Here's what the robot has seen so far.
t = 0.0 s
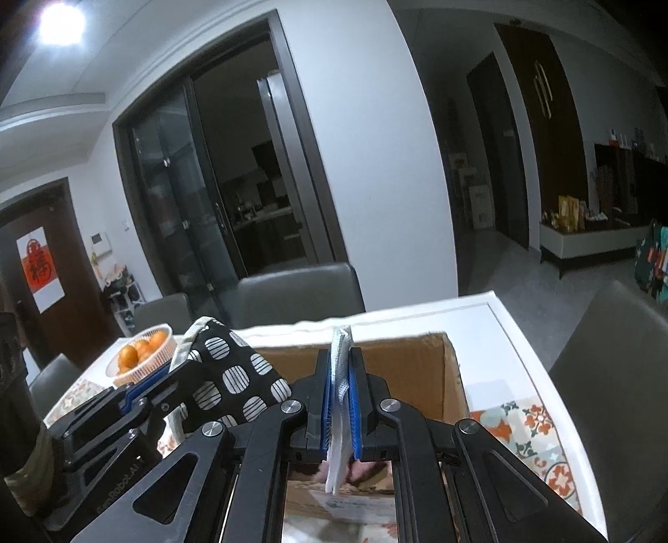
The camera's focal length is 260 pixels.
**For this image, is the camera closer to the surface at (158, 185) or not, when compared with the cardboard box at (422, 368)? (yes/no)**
no

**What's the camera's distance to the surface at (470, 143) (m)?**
~2.79 m

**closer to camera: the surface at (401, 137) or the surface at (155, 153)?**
the surface at (401, 137)

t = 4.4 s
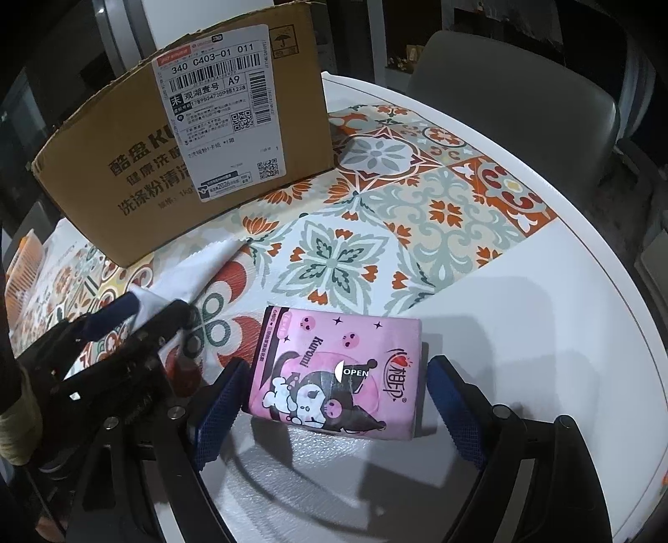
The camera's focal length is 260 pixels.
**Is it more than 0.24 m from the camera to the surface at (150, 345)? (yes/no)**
no

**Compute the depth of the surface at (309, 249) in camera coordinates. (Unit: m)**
~0.17 m

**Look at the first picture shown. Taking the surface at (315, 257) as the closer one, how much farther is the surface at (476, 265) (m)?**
~0.53 m

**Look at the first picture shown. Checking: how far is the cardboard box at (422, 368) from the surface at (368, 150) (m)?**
~1.17 m

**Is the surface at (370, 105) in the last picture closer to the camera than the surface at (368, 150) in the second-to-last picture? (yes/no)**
yes

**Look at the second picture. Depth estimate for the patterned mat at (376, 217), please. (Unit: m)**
~0.18 m

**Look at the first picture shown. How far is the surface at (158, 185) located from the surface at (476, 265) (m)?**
~2.83 m

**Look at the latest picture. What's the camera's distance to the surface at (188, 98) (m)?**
~0.11 m

